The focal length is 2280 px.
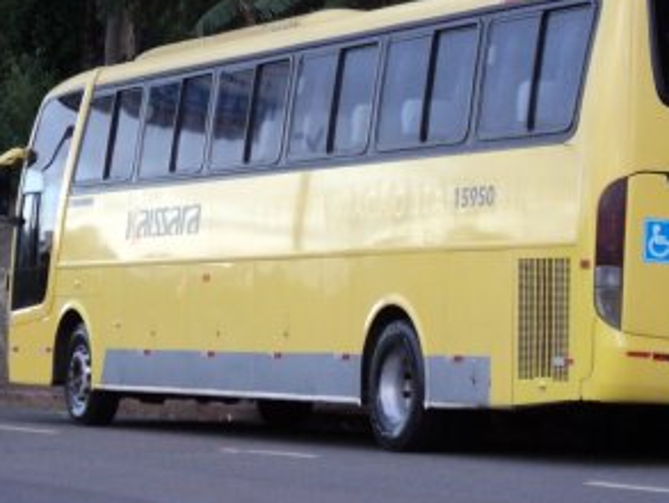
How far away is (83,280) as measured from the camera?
73.6 ft

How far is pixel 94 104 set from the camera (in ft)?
74.0

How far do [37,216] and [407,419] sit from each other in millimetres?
7486

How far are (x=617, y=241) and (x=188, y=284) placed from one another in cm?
613

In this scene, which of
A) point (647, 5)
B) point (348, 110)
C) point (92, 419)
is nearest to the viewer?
point (647, 5)

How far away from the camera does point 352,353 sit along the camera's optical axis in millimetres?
18010

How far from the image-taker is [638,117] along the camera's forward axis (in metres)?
15.3

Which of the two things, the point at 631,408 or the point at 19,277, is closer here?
the point at 631,408

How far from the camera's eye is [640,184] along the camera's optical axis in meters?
15.3

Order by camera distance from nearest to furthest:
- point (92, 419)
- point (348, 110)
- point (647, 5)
point (647, 5) → point (348, 110) → point (92, 419)

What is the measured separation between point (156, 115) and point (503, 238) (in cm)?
591

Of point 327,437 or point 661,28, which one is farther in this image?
point 327,437

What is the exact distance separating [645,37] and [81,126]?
8.75 m

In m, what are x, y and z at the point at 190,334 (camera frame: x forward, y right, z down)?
(20.47, -1.29, 0.75)

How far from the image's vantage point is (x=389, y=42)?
17.9m

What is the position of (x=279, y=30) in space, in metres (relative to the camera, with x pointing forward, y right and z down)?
(19.62, -0.47, -1.90)

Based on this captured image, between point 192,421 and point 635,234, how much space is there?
9.47 meters

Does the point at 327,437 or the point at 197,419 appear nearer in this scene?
the point at 327,437

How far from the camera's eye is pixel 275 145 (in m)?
19.4

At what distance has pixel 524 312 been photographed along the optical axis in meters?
16.0

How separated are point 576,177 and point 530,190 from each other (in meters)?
0.56

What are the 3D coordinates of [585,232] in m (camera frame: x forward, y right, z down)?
(15.47, 1.69, -0.13)

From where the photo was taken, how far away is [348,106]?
60.3ft
